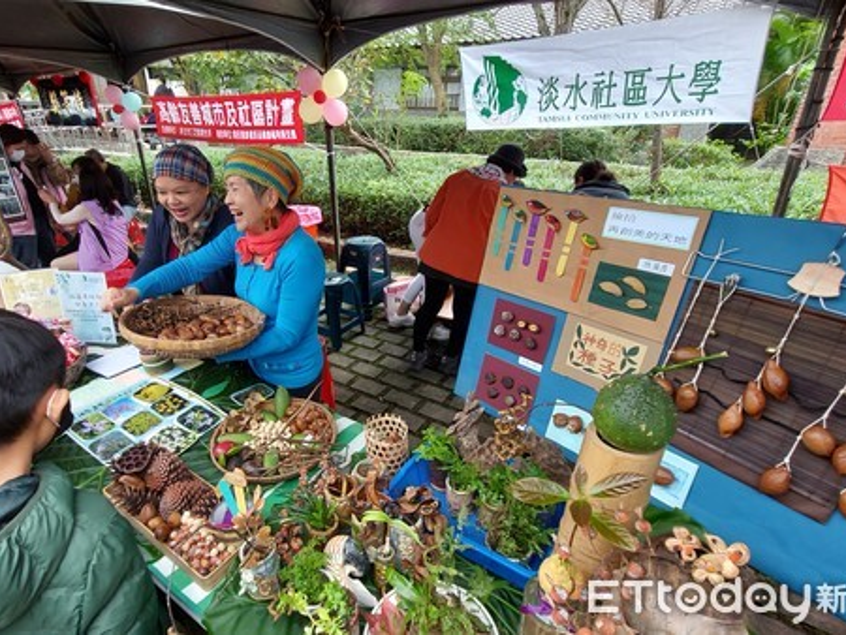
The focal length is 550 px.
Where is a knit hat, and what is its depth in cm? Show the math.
Pixel: (266, 170)
Endpoints: (226, 156), (303, 185)
Span in the image = sqrt((303 - 226)^2 + (185 - 156)^2) = 82 px
True span: about 20.8 cm
Depth = focal length * true span / span in the image = 550 * 20.8 / 82 = 139.5 cm
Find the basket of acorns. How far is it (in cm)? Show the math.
Pixel: (192, 325)
Endpoints: (121, 327), (264, 324)
Span in the image = sqrt((264 - 121)^2 + (327 - 324)^2) = 143 px
True span: about 37.7 cm
Depth = focal length * true span / span in the image = 550 * 37.7 / 143 = 145.0 cm
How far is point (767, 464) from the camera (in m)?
0.960
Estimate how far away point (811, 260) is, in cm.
94.4
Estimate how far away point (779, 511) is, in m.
0.952
